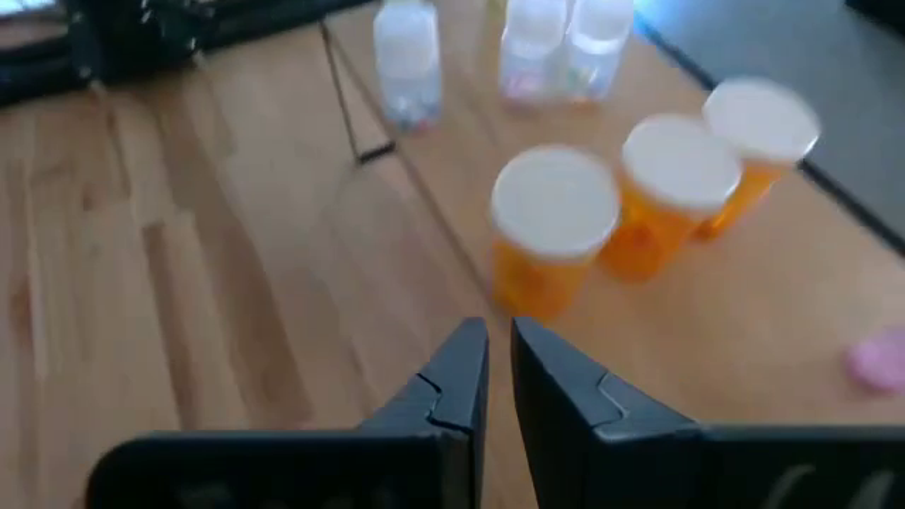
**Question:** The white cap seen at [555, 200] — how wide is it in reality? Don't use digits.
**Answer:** Five centimetres.

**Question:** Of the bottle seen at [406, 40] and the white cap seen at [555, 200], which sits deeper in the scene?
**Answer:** The bottle.

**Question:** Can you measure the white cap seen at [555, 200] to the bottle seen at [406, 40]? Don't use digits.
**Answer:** Twelve centimetres.

